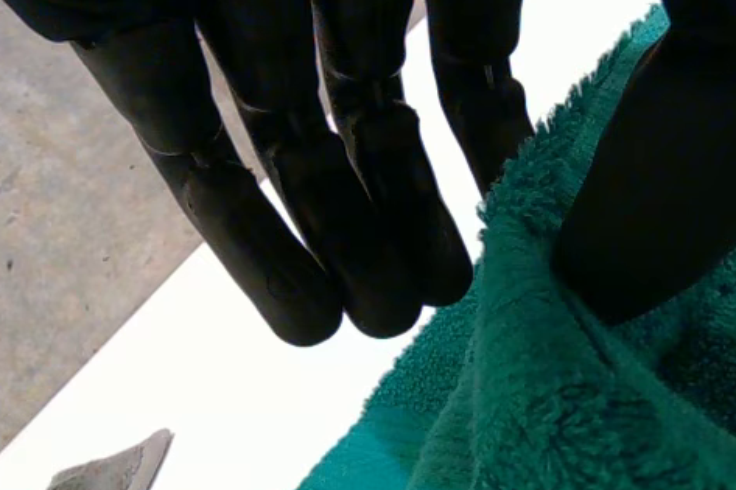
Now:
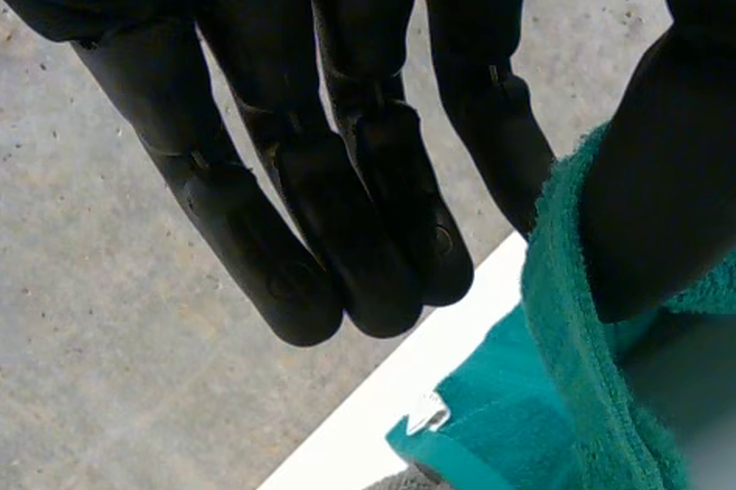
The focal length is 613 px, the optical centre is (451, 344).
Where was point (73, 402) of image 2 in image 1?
out of view
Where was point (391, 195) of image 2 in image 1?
moved
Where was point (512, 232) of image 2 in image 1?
hidden
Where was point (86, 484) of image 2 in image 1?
out of view
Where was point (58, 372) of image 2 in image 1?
out of view
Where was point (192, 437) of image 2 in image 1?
out of view
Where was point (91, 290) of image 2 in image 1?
out of view
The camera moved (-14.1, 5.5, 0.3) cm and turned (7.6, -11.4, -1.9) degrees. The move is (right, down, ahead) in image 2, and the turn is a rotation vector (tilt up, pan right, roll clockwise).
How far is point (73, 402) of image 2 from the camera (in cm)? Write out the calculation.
Same point in image 1: out of view, so can't triangulate
Estimated depth ≈ 52.9 cm
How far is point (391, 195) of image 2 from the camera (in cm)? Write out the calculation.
Same point in image 1: it moved, so can't triangulate
Estimated depth ≈ 13.1 cm
